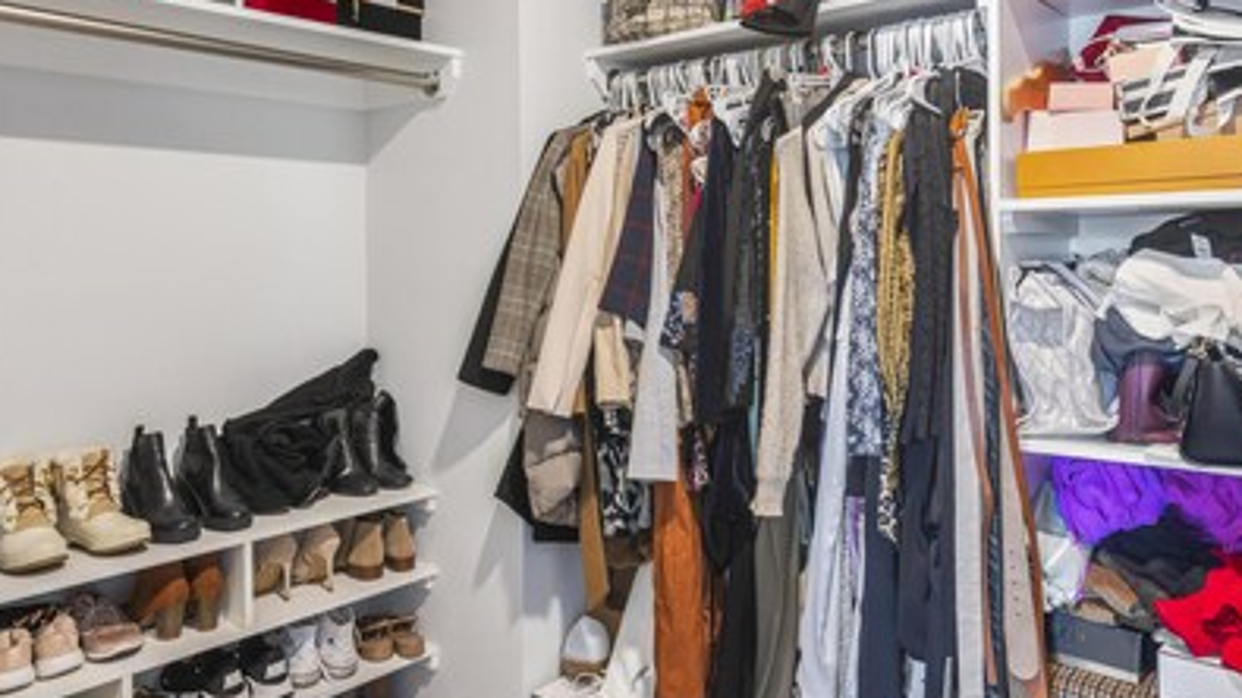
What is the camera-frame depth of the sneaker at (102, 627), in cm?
180.4
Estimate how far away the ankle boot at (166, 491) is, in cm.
194.9
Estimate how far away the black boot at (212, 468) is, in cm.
201.6
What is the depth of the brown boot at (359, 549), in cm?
220.1
